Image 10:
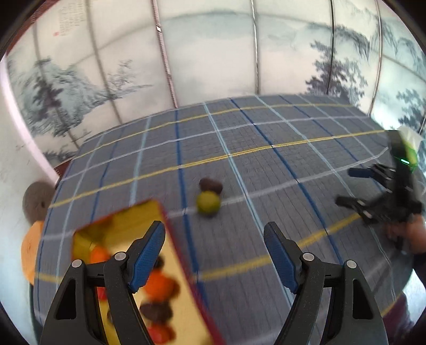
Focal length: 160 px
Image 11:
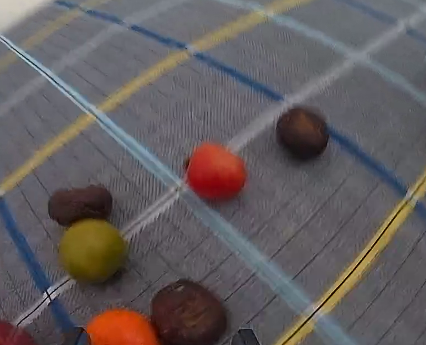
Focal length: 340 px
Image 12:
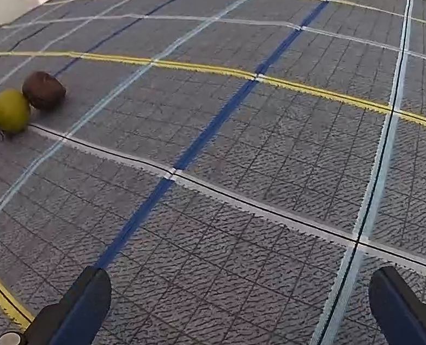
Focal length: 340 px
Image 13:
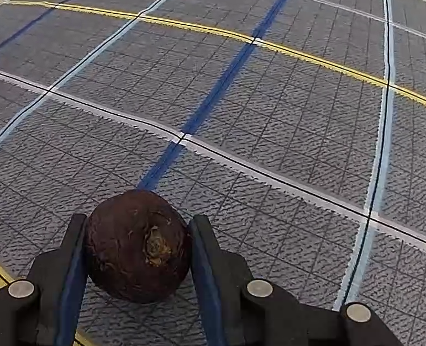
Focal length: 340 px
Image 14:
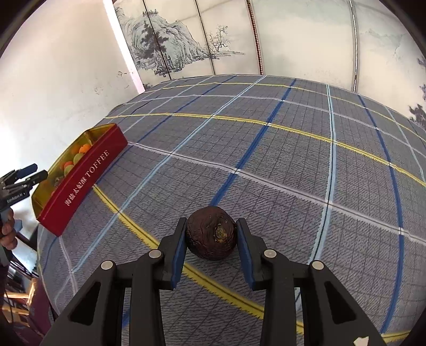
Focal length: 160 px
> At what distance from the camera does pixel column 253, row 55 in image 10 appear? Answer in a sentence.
The camera is separated from pixel column 253, row 55 in image 10 by 69.3 centimetres.
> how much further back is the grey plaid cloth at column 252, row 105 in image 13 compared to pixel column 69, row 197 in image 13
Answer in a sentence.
Relative to the camera, the grey plaid cloth at column 252, row 105 in image 13 is deeper than pixel column 69, row 197 in image 13 by 4.0 centimetres.
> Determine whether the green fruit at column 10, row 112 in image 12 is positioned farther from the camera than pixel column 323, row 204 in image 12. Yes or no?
yes
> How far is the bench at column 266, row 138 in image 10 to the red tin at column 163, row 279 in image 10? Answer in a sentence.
The segment joining the bench at column 266, row 138 in image 10 and the red tin at column 163, row 279 in image 10 has a length of 35.8 centimetres.
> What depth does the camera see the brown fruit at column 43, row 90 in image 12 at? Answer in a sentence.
In camera coordinates, the brown fruit at column 43, row 90 in image 12 has a depth of 24.7 centimetres.
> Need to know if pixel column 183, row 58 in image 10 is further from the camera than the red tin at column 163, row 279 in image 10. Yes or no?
yes
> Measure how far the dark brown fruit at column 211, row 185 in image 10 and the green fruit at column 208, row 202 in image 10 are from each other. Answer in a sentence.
The dark brown fruit at column 211, row 185 in image 10 and the green fruit at column 208, row 202 in image 10 sit about 3.3 centimetres from each other.
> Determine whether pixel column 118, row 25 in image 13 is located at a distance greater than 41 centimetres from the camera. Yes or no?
no
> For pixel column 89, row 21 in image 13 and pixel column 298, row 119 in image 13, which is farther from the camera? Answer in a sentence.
Given pixel column 89, row 21 in image 13 and pixel column 298, row 119 in image 13, the farther one from the lens is pixel column 89, row 21 in image 13.
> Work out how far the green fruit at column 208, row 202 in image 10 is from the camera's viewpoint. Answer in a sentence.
Seen from the camera, the green fruit at column 208, row 202 in image 10 lies at a depth of 23.4 centimetres.
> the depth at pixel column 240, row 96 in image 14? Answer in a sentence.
The range from the camera to pixel column 240, row 96 in image 14 is 33.3 centimetres.
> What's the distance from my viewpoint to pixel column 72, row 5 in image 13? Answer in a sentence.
The camera's distance to pixel column 72, row 5 in image 13 comes out to 28.9 centimetres.
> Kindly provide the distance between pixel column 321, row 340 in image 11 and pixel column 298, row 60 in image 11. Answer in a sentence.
The real-world distance between pixel column 321, row 340 in image 11 and pixel column 298, row 60 in image 11 is approximately 22.6 centimetres.
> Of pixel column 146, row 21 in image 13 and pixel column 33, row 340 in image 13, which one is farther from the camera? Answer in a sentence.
Of the two, pixel column 33, row 340 in image 13 and pixel column 146, row 21 in image 13, the farther is pixel column 146, row 21 in image 13.
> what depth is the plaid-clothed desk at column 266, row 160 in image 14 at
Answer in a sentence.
The plaid-clothed desk at column 266, row 160 in image 14 lies at roughly 18.2 centimetres from the camera.
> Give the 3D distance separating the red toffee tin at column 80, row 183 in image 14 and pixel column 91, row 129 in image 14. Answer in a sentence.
From the red toffee tin at column 80, row 183 in image 14 to pixel column 91, row 129 in image 14 it is 19.7 centimetres.
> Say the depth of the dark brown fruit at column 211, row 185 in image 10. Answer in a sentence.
The distance from the camera to the dark brown fruit at column 211, row 185 in image 10 is 25.6 centimetres.
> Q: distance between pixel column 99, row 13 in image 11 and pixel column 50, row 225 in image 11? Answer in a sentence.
The segment joining pixel column 99, row 13 in image 11 and pixel column 50, row 225 in image 11 has a length of 30.9 centimetres.
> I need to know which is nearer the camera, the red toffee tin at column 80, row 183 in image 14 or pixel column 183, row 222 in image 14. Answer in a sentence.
Measured from the camera, the closer of the red toffee tin at column 80, row 183 in image 14 and pixel column 183, row 222 in image 14 is pixel column 183, row 222 in image 14.
